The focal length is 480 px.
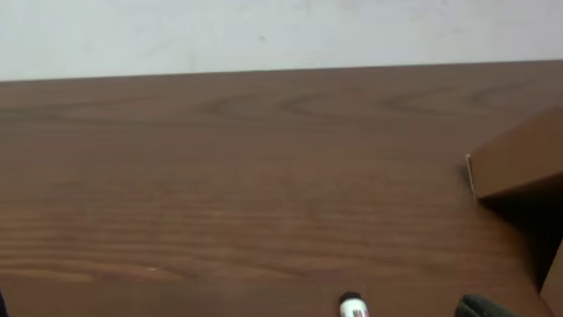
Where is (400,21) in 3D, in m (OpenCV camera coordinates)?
(0.137, -0.160, 0.571)

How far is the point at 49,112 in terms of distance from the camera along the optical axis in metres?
0.514

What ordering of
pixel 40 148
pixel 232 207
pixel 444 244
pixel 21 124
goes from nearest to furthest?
pixel 444 244, pixel 232 207, pixel 40 148, pixel 21 124

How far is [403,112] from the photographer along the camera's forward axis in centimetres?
51.9

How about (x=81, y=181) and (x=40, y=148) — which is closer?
(x=81, y=181)

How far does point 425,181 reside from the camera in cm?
41.7

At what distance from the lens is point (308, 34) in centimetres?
57.1

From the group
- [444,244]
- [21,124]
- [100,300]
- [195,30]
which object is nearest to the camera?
[100,300]

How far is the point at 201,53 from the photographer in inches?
22.62

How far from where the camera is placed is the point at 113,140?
0.467 metres

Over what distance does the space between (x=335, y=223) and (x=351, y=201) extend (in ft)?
0.102

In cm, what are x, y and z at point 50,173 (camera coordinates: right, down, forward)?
(-21.2, 1.4, 41.6)

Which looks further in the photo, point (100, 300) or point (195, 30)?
point (195, 30)

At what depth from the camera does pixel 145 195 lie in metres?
0.393

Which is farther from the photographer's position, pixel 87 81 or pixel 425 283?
pixel 87 81

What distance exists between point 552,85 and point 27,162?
1.873 ft

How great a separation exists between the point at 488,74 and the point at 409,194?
10.56 inches

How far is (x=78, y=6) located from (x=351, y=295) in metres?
0.448

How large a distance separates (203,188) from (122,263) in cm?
10.0

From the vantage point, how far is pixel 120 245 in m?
0.342

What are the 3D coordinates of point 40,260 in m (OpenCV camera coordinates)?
(-0.174, 0.074, 0.327)

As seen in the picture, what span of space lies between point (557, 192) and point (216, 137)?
285mm

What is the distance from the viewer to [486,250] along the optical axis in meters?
0.350
